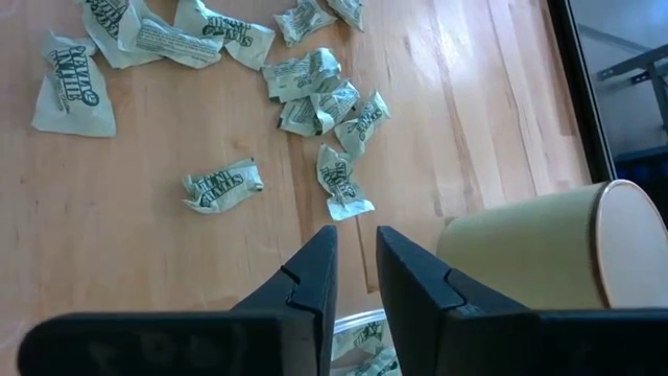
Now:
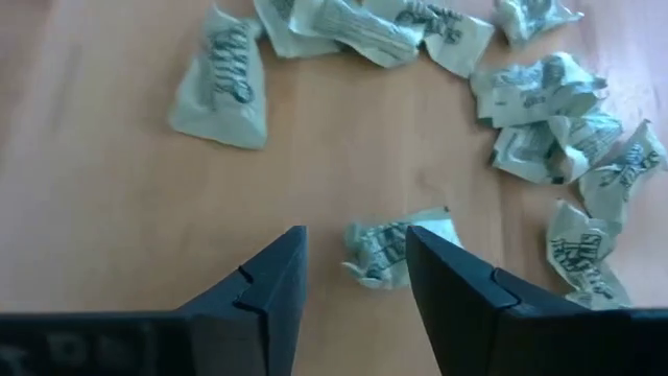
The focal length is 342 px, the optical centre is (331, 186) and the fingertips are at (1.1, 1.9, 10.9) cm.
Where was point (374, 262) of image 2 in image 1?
[204, 197]
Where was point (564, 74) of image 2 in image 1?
[321, 63]
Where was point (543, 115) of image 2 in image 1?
[309, 92]
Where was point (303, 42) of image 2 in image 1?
[131, 56]
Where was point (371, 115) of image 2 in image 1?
[192, 103]
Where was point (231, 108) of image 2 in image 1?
[83, 110]
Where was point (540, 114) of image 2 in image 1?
[308, 91]
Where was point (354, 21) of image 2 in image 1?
[167, 39]
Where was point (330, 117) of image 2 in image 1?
[162, 107]
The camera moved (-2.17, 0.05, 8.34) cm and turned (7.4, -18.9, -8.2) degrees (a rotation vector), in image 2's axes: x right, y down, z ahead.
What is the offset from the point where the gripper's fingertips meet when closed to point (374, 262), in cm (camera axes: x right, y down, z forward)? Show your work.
In image 1: (204, 197)
Lens distortion: small
With the camera's turn undone = (204, 197) rotated by (-7.4, 18.9, 8.2) degrees = (318, 230)
Shift in x = 318 − 374 = -56 px
Pixels from centre = 318 − 331 = -13 px
Depth = (focal length × move right − pixels from centre × move ahead) / shift = (342 × (-2.17) − (-13) × 8.34) / (-56) = (-742.14 − (-108.42)) / (-56) = -633.72 / (-56) = 11.3 cm
Right of the camera = (x − centre x) × depth / focal length = (374 − 331) × 11.3 / 342 = 1.4 cm
Down from the camera = (y − centre y) × depth / focal length = (262 − 186) × 11.3 / 342 = 2.5 cm
Offset = (right, down, depth) − fingertips = (1.4, 2.5, 11.3) − (1.1, 1.9, 10.9) = (0.3, 0.6, 0.4) cm
Would the fingertips close on that exact spot? yes
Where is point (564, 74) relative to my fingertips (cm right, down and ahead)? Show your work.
In image 1: (321, 63)
Lens distortion: small
With the camera's turn undone = (321, 63) rotated by (-7.4, 18.9, 8.2) degrees = (450, 114)
Shift in x = 450 − 564 = -114 px
Pixels from centre = 450 − 331 = 119 px
Depth = (focal length × move right − pixels from centre × move ahead) / shift = (342 × (-2.17) − 119 × 8.34) / (-114) = (-742.14 − 992.46) / (-114) = -1734.6 / (-114) = 15.2 cm
Right of the camera = (x − centre x) × depth / focal length = (564 − 331) × 15.2 / 342 = 10.4 cm
Down from the camera = (y − centre y) × depth / focal length = (74 − 186) × 15.2 / 342 = -5.0 cm
Offset = (right, down, depth) − fingertips = (10.4, -5.0, 15.2) − (1.1, 1.9, 10.9) = (9.3, -6.9, 4.3) cm
Would the fingertips close on that exact spot? no
